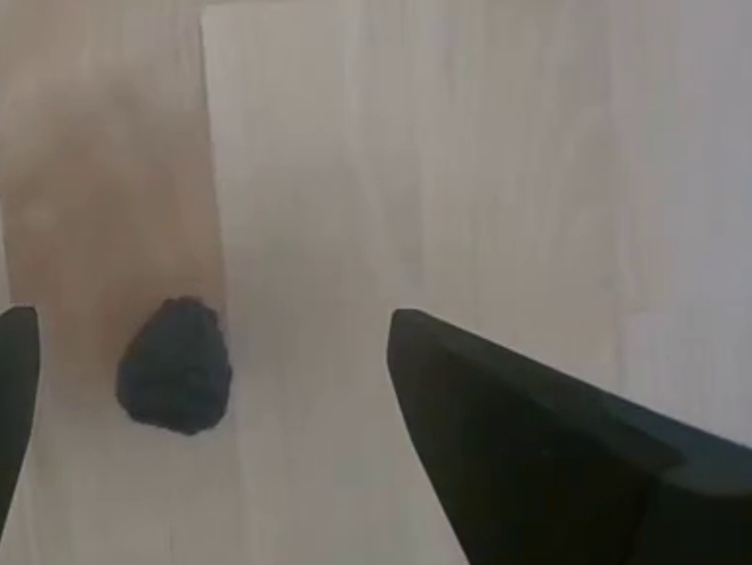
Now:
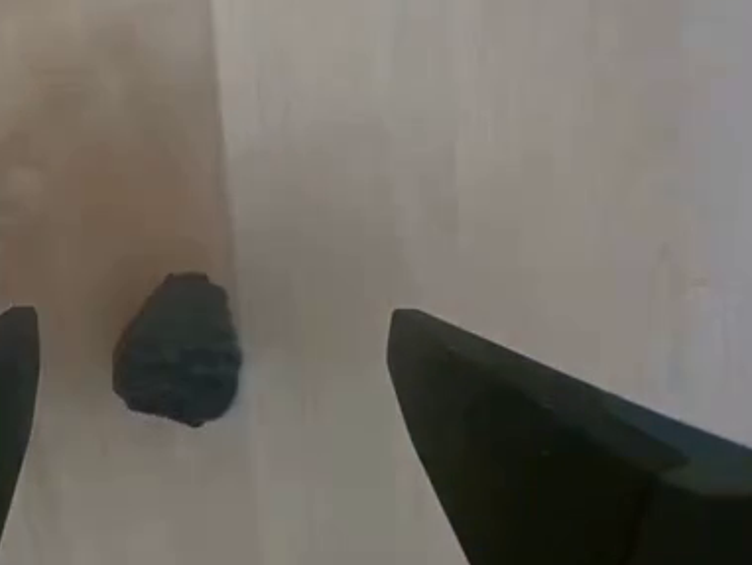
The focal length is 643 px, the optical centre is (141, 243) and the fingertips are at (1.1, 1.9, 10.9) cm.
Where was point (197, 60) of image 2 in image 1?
[193, 112]
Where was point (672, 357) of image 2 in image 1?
[615, 373]
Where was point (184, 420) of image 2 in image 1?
[179, 429]
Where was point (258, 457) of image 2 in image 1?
[251, 465]
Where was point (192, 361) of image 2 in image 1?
[187, 375]
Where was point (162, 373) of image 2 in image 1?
[160, 386]
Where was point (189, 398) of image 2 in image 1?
[186, 409]
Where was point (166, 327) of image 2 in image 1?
[164, 345]
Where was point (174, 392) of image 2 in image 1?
[171, 404]
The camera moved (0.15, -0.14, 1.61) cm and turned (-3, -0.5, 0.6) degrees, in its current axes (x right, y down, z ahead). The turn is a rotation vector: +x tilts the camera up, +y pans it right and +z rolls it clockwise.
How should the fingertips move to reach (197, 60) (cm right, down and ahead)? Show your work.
Match in image 1: (193, 112)
Lens distortion: small, but the parallax is too slight for a reliable depth
Estimated depth: about 12.1 cm
Right of the camera = (x - centre x) * depth / focal length = (197 - 141) * 12.1 / 643 = 1.1 cm
Down from the camera = (y - centre y) * depth / focal length = (60 - 243) * 12.1 / 643 = -3.4 cm
Offset = (right, down, depth) - fingertips = (1.1, -3.4, 12.1) - (1.1, 1.9, 10.9) = (0.0, -5.3, 1.2) cm
Between the fingers? no
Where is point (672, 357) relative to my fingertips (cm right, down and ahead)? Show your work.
Match in image 1: (615, 373)
Lens distortion: small
With the camera's turn undone = (615, 373) rotated by (3, 0.5, -0.6) degrees = (621, 334)
Disparity in x = 621 - 672 = -51 px
Pixels from centre = 621 - 141 = 480 px
Depth = (focal length * move right - pixels from centre * move ahead) / disparity = (643 * 0.15 - 480 * 1.61) / (-51) = (96.45 - 772.8) / (-51) = -676.35 / (-51) = 13.3 cm
Right of the camera = (x - centre x) * depth / focal length = (672 - 141) * 13.3 / 643 = 11.0 cm
Down from the camera = (y - centre y) * depth / focal length = (357 - 243) * 13.3 / 643 = 2.4 cm
Offset = (right, down, depth) - fingertips = (11.0, 2.4, 13.3) - (1.1, 1.9, 10.9) = (9.9, 0.5, 2.4) cm
Between the fingers? no
